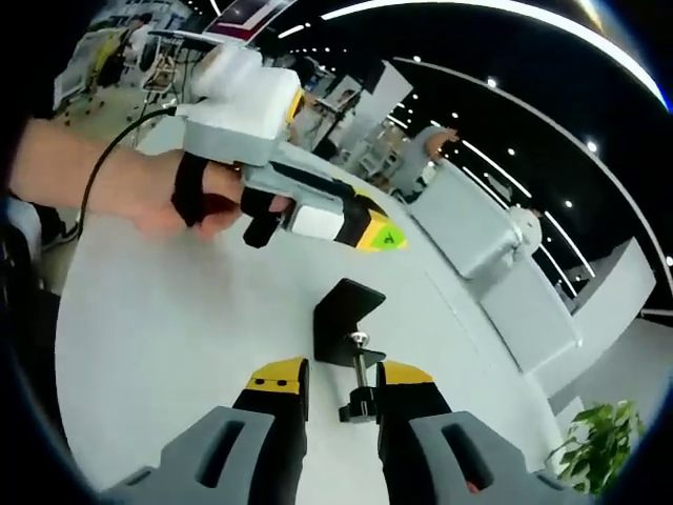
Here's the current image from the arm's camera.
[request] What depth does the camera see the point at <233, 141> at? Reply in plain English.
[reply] Around 3.9 inches.
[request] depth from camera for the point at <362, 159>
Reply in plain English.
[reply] The camera is 138.2 inches from the point at <362, 159>.
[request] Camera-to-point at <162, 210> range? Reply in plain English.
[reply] Around 4.9 inches.
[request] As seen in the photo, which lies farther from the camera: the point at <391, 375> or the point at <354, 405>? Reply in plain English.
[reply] the point at <354, 405>
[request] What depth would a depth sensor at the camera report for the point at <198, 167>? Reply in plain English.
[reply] The point at <198, 167> sits about 4.5 inches away.
